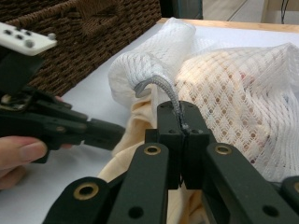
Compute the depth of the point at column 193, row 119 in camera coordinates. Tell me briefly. About 9.0 cm from the camera.
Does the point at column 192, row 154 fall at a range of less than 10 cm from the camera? Yes
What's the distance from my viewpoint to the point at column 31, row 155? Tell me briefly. It's 16.4 cm away.
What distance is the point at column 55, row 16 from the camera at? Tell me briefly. Estimated at 28.2 cm.
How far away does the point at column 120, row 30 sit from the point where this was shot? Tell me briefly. I'd say 39.7 cm.
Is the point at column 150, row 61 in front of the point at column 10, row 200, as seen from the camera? Yes
